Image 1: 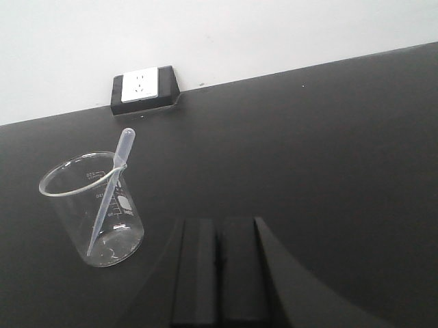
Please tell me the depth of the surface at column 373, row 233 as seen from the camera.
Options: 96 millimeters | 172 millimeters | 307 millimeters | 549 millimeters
307 millimeters
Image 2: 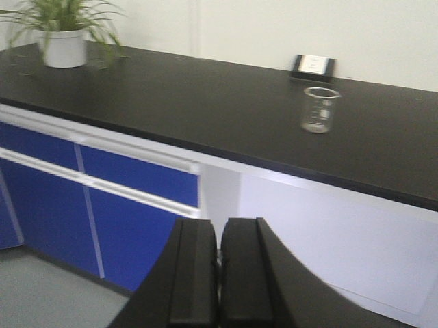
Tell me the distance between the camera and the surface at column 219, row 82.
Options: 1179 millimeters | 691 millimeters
1179 millimeters
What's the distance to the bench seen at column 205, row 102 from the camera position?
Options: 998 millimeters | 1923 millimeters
998 millimeters
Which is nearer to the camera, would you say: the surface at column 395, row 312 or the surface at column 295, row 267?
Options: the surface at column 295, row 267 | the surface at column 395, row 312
the surface at column 295, row 267
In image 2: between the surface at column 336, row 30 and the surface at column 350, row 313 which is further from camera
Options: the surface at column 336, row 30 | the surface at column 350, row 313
the surface at column 336, row 30
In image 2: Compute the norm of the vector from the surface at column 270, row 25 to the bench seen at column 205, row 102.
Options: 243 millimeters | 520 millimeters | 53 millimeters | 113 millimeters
520 millimeters
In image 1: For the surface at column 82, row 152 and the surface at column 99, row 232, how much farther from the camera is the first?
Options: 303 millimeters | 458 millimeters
303 millimeters
